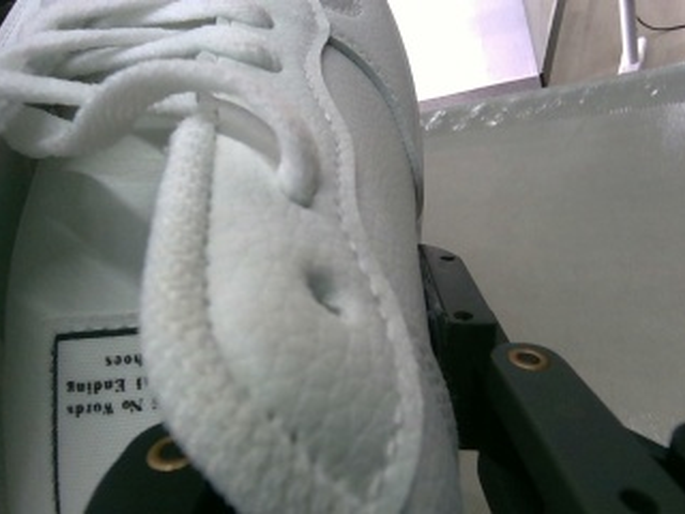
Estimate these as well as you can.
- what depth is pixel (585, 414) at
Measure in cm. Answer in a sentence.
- The distance from the camera to pixel (585, 414) is 6.0 cm.
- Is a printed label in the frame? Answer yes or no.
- yes
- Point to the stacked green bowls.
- I don't see the stacked green bowls anywhere in the frame.
